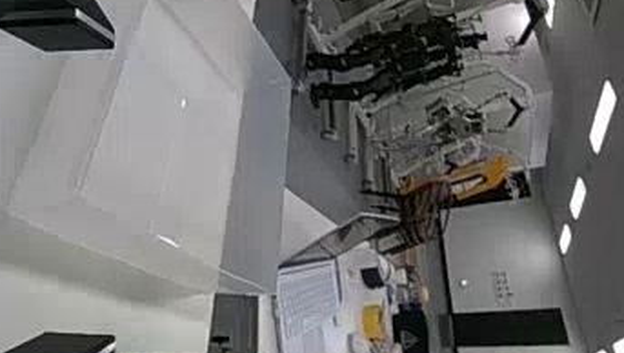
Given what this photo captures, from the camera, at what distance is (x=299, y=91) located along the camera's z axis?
284.3 cm

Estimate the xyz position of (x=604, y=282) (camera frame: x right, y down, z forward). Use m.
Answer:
(3.610, 1.317, 4.863)

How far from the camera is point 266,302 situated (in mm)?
795

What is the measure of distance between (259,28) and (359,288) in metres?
1.875

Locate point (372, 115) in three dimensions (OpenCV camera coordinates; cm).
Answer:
(70.3, -71.5, 470.0)

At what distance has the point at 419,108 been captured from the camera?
4.698 m

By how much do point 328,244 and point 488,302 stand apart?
673.7 cm

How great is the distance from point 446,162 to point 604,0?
2.242 m

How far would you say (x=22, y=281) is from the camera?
28.2 centimetres

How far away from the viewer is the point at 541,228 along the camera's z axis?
263.67 inches

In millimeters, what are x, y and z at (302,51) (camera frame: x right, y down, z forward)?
(-70, -925, 2963)

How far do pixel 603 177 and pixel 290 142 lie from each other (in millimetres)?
4005

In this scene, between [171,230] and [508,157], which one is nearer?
[171,230]

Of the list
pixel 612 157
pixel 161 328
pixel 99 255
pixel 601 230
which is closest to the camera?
pixel 99 255

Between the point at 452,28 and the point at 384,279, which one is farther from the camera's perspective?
the point at 452,28

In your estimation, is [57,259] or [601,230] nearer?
[57,259]

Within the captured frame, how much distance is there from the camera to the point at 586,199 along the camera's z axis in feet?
16.819

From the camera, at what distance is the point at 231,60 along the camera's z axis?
0.580 meters

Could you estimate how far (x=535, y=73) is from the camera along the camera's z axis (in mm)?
5769

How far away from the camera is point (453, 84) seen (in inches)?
181.38

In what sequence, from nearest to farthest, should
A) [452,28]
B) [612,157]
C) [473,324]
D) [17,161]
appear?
[17,161]
[452,28]
[612,157]
[473,324]

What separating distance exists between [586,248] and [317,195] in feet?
14.469

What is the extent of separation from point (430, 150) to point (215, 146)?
14.841ft
